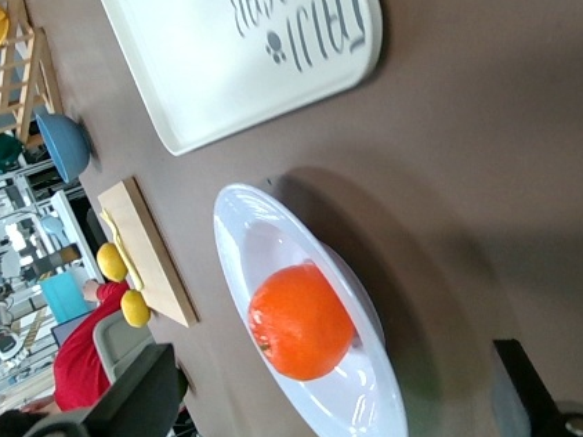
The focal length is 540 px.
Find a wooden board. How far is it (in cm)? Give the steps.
Location: (166, 296)
Endpoints: (115, 185), (177, 321)
Apparent size = √((177 − 115)² + (321 − 185)²) = 149 px
Actual size ≈ 24.2 cm
Depth = focal length × actual size ÷ apparent size = 540 × 24.2 ÷ 149 = 87.7 cm
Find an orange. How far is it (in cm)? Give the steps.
Location: (301, 325)
Endpoints: (269, 278), (330, 370)
Apparent size = √((330 − 269)² + (370 − 278)²) = 110 px
Actual size ≈ 7.0 cm
Depth = focal length × actual size ÷ apparent size = 540 × 7.0 ÷ 110 = 34.4 cm
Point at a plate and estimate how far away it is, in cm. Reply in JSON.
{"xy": [354, 407], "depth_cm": 38.1}
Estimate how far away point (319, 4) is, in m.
0.26
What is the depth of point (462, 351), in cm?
28.5
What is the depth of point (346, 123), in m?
0.29
